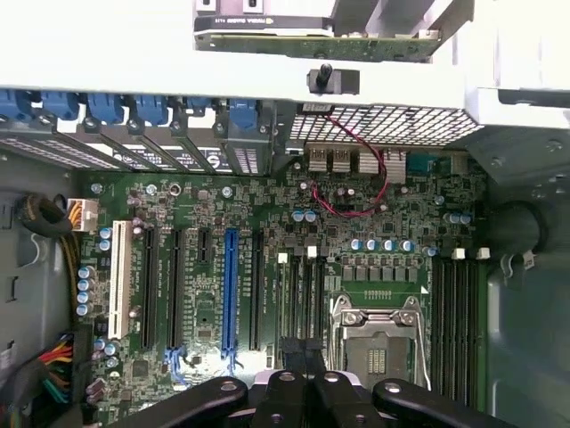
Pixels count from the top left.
From the viewpoint of this shot, is the surface at [86, 17] under 700 millimeters away?
(A) No (B) Yes
-> B
Looking at this photo, what's the depth of the surface at [264, 130]?
(A) 169 millimeters (B) 98 millimeters (C) 507 millimeters (D) 293 millimeters
-> A
farther from camera: the surface at [551, 132] than the surface at [119, 254]?
(A) No (B) Yes
-> A
Where along the depth axis is the surface at [68, 250], counting from the camera?
(A) 256 millimeters (B) 373 millimeters (C) 542 millimeters
-> A
